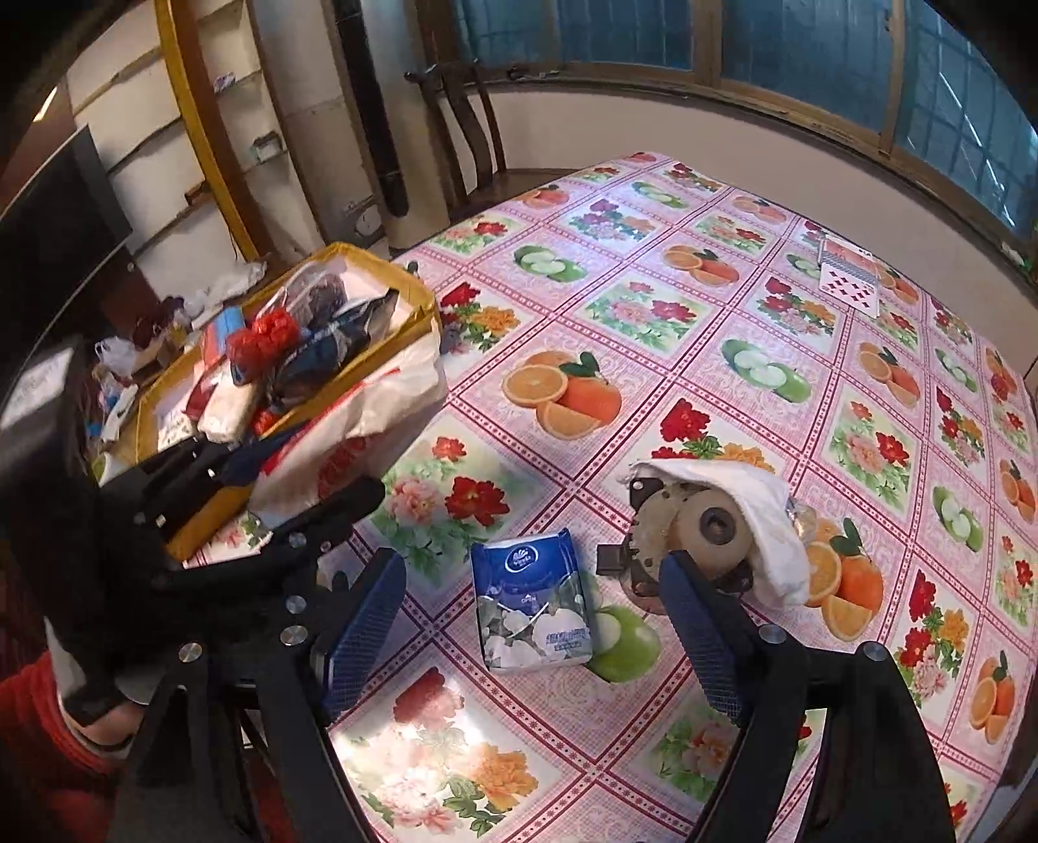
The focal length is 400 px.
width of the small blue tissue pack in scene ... 5.7 centimeters
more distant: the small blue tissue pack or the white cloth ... the small blue tissue pack
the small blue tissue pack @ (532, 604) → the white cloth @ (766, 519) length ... 11.9 centimeters
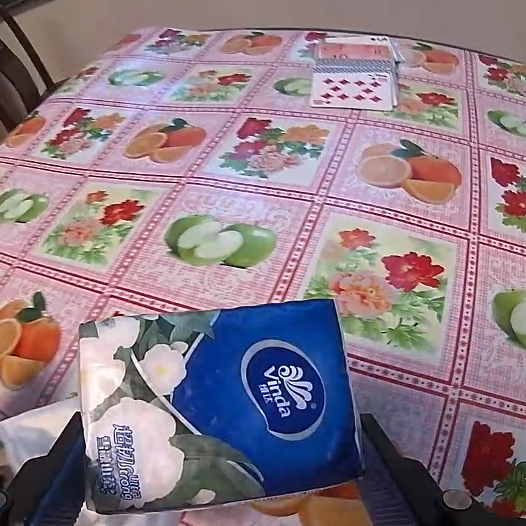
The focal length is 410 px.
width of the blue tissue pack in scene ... 5.0 centimeters
